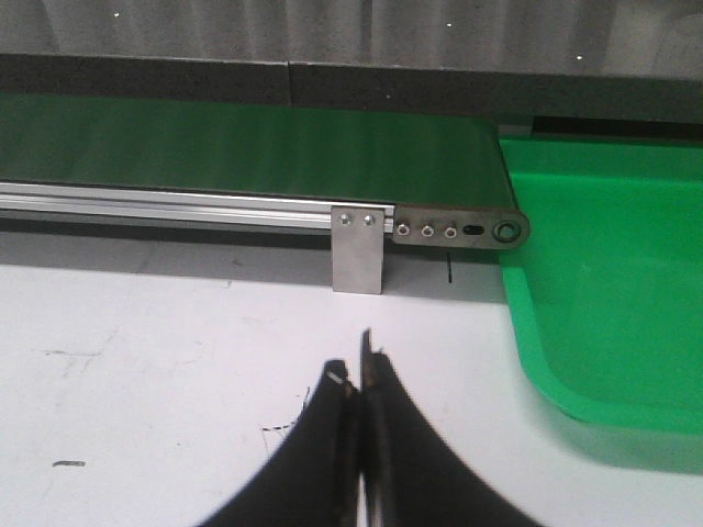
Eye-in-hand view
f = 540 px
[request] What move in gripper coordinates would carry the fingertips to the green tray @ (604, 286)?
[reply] 174 millimeters right, 85 millimeters down and 250 millimeters forward.
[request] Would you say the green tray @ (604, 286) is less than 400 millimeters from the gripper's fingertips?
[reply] Yes.
